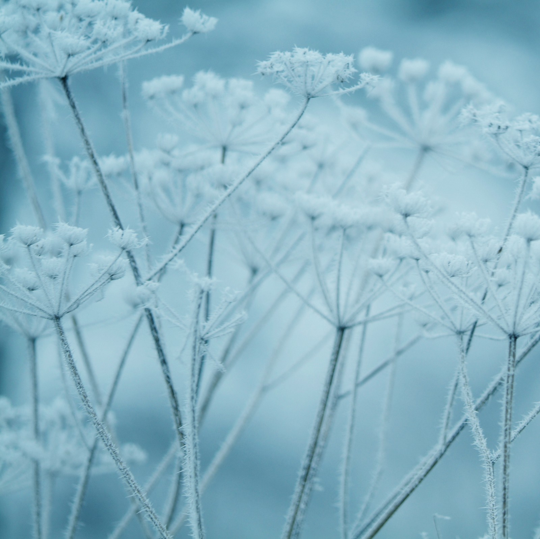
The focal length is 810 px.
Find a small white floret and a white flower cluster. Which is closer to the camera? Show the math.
Small white floret: at (197, 21), depth ≈ 33.7 cm
White flower cluster: at (218, 110), depth ≈ 43.2 cm
Compare the depths: 33.7 < 43.2
Closer: small white floret
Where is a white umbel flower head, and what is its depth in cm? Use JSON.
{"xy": [312, 72], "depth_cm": 31.4}
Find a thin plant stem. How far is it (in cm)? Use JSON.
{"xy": [132, 263], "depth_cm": 32.2}
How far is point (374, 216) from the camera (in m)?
0.363
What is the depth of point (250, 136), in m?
0.414
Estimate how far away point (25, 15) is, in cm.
33.5
